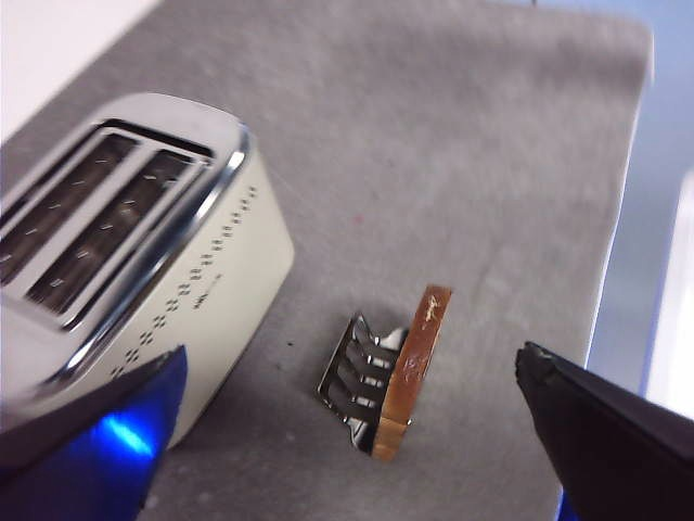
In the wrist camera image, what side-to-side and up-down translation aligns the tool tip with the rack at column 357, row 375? About 0.2 centimetres to the right and 17.0 centimetres down.
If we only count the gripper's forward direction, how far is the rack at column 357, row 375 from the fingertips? About 25.0 centimetres, forward only.
